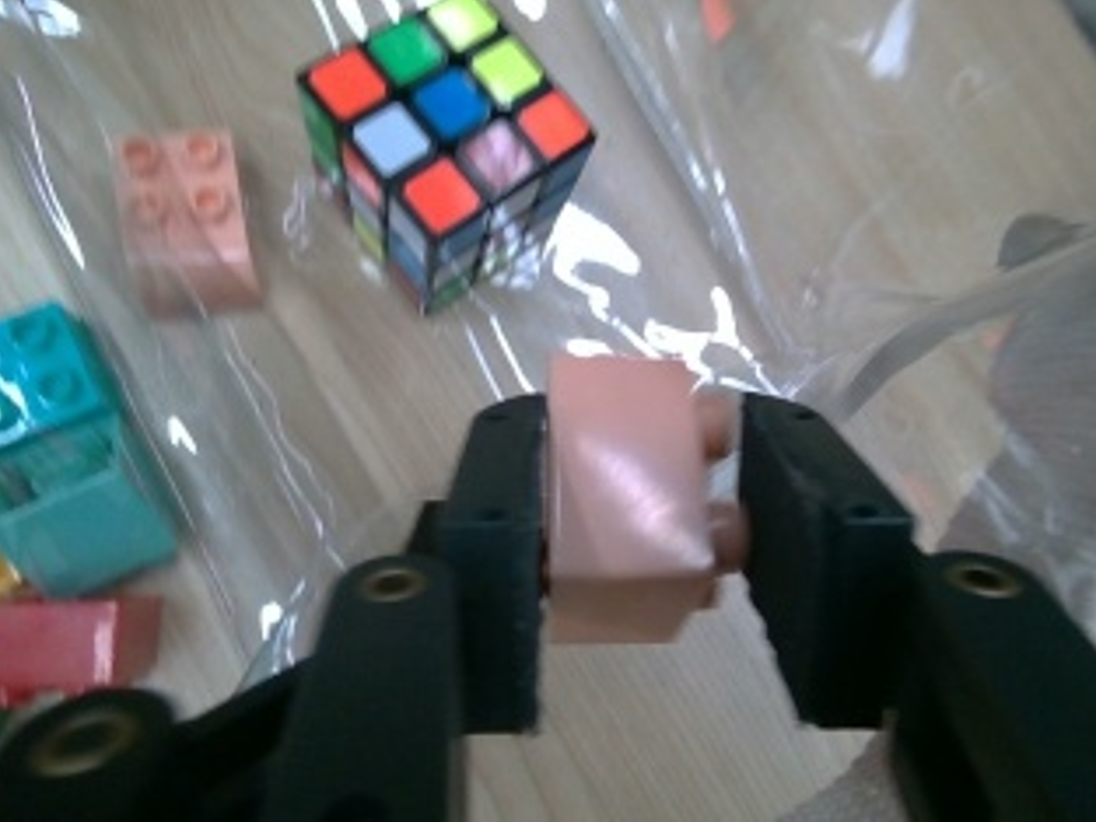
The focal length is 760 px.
Suppose the colourful puzzle cube at x=449, y=138 is pushed on its right side, camera view. Does it slide toward the pale pink plastic building brick at x=187, y=243?
yes
Which is horizontally closer to the image's left edge, the pale pink plastic building brick at x=187, y=243 or the colourful puzzle cube at x=449, y=138?
the pale pink plastic building brick
